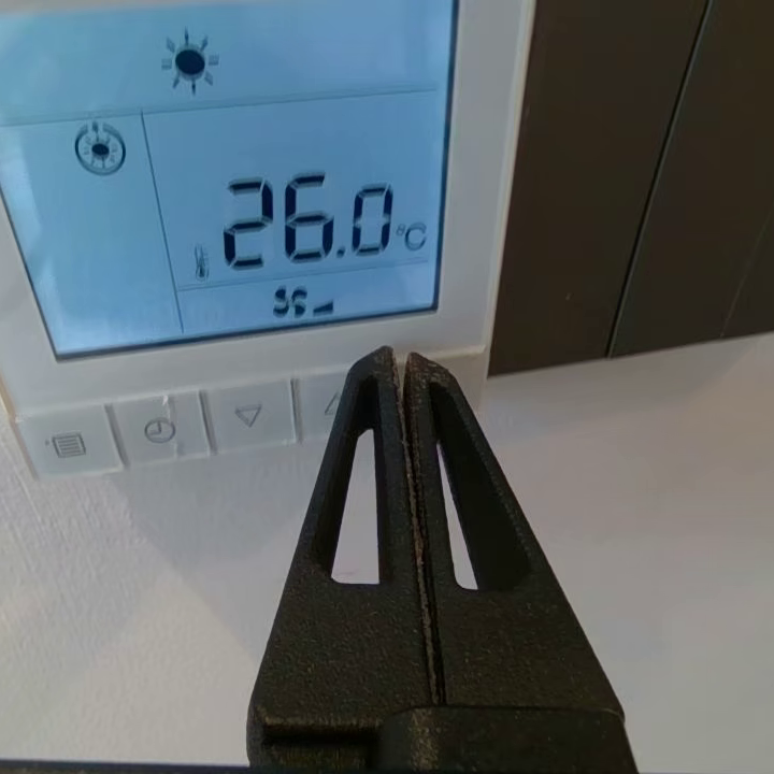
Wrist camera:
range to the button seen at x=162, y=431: 0.128 m.
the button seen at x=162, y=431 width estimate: 0.015 m.
